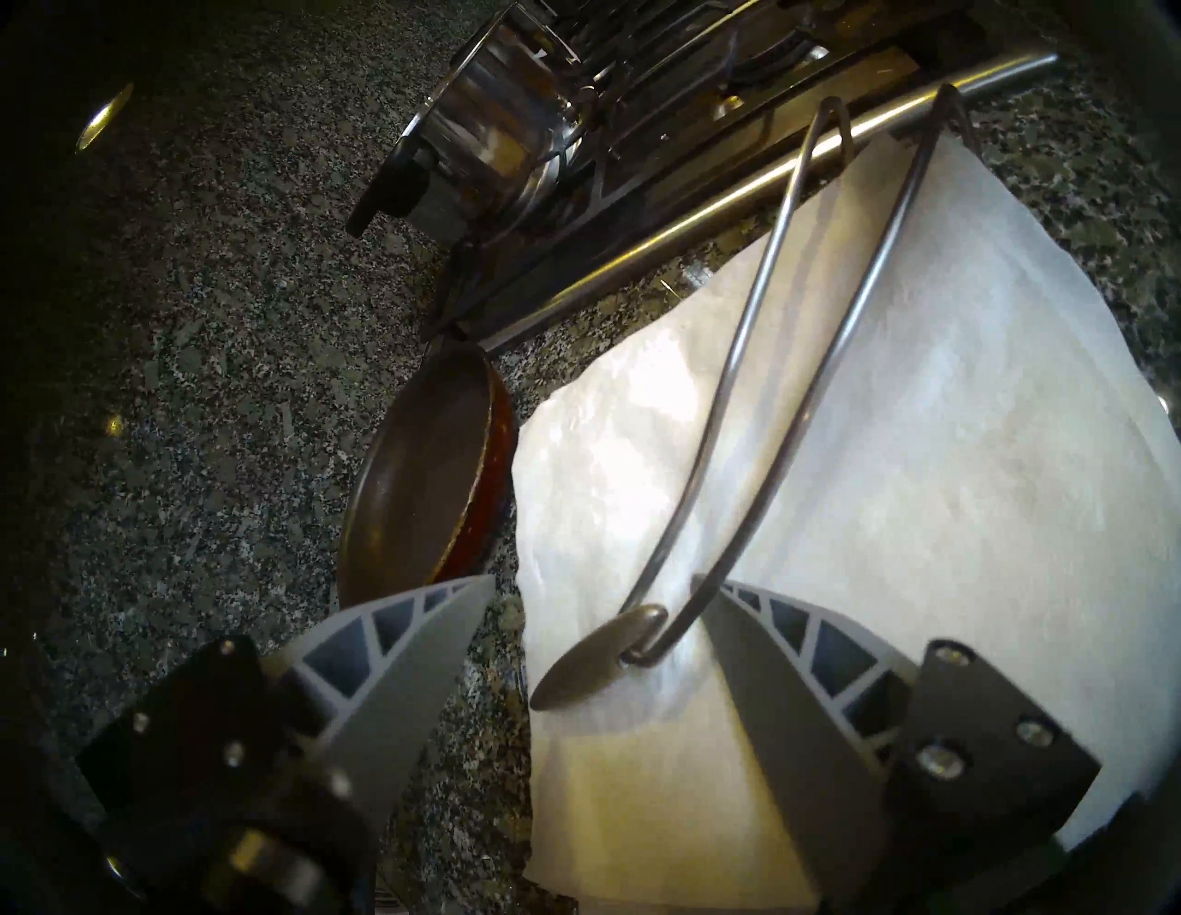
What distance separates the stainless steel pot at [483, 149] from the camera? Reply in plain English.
In this image, the depth of the stainless steel pot at [483, 149] is roughly 28.5 centimetres.
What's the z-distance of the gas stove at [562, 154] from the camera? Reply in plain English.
The distance from the camera to the gas stove at [562, 154] comes out to 31.2 centimetres.
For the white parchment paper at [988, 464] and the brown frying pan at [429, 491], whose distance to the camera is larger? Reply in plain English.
Between the brown frying pan at [429, 491] and the white parchment paper at [988, 464], the one that lies farther from the camera is the brown frying pan.
